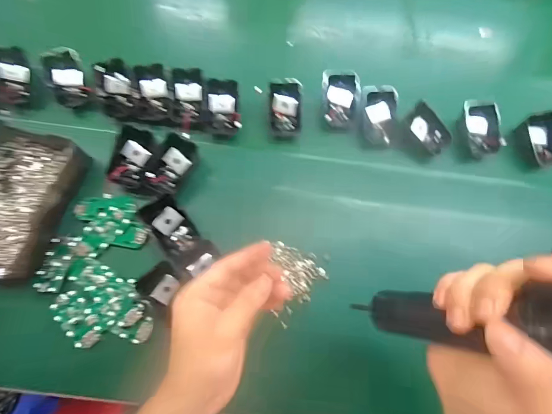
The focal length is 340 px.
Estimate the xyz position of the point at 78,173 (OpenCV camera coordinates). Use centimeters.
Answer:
(-23.1, -4.0, 41.4)

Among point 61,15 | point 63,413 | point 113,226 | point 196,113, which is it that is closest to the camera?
point 113,226

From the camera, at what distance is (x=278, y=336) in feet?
1.25

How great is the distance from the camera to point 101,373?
0.45 metres

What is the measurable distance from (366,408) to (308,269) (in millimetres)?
151

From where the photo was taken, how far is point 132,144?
41.6cm

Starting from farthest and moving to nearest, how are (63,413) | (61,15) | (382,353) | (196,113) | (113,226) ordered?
(61,15)
(63,413)
(196,113)
(113,226)
(382,353)

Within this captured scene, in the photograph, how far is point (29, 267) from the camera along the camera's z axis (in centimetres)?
38.3

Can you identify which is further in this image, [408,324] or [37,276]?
[37,276]

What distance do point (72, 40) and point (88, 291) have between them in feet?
2.52

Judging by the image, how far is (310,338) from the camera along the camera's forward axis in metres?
0.38

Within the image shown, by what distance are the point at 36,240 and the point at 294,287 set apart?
28.5 cm

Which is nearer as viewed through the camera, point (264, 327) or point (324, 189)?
point (264, 327)

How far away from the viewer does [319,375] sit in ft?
1.22

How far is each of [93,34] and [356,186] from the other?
0.83m

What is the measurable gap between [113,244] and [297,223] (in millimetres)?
226

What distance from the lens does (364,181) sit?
0.46m

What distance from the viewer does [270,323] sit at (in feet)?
1.26

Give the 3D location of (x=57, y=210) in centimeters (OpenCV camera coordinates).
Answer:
(-24.8, 0.4, 40.3)

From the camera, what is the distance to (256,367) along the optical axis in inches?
14.60

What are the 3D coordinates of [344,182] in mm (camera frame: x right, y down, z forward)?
(95, -34, 471)

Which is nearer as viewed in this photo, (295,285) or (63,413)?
(295,285)

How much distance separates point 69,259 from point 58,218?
0.168 feet
